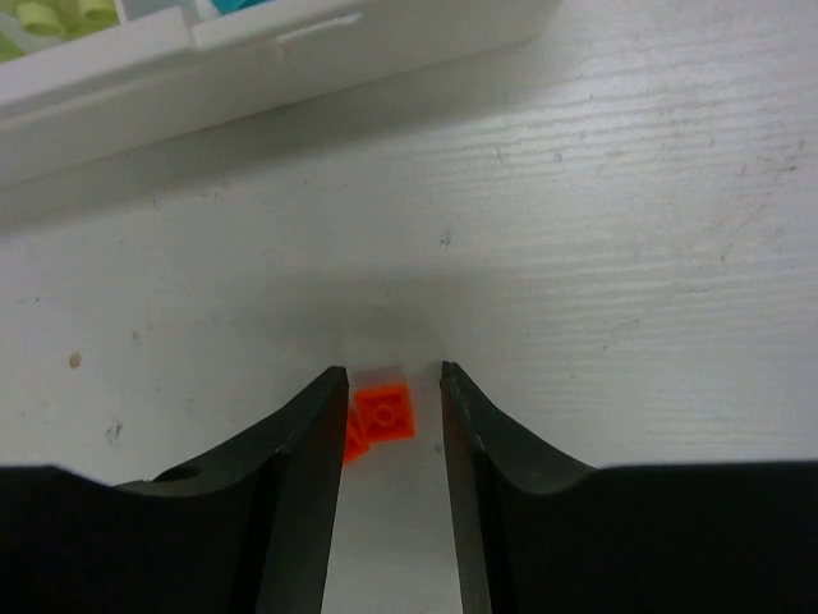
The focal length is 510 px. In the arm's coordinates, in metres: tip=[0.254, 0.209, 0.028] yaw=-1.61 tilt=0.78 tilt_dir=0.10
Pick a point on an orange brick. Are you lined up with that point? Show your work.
Orange brick: pixel (384, 412)
Where the gripper would land if lowered vertically: (396, 372)
Offset right in the picture ≈ -0.004 m
Offset up in the picture ≈ -0.011 m
Picture right, in the arm's axes = (cos(yaw), sin(yaw)) = (cos(-1.61), sin(-1.61)) = (-0.039, -0.999)
Picture up, in the arm's axes = (-sin(yaw), cos(yaw)) = (0.999, -0.039)
Move = offset right × picture right + offset up × picture up = -0.004 × (-0.039, -0.999) + (-0.011) × (0.999, -0.039) = (-0.011, 0.004) m
New position = tip + move = (0.254, 0.209) + (-0.011, 0.004) = (0.243, 0.213) m
Distance to move = √((-0.011)² + 0.004²) = 0.012 m
Lined up (within 0.02 m)? 0.012 < 0.02, so yes
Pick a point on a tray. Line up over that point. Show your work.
Tray: pixel (256, 70)
Where the gripper would land if lowered vertically: (396, 372)
Offset right in the picture ≈ -0.021 m
Offset up in the picture ≈ 0.074 m
Picture right, in the arm's axes = (cos(yaw), sin(yaw)) = (cos(-1.61), sin(-1.61)) = (-0.039, -0.999)
Picture up, in the arm's axes = (-sin(yaw), cos(yaw)) = (0.999, -0.039)
Move = offset right × picture right + offset up × picture up = -0.021 × (-0.039, -0.999) + 0.074 × (0.999, -0.039) = (0.075, 0.018) m
New position = tip + move = (0.254, 0.209) + (0.075, 0.018) = (0.329, 0.227) m
Distance to move = √(0.075² + 0.018²) = 0.077 m
Lined up to begin with (within 0.02 m)? 0.077 ≥ 0.02, so no
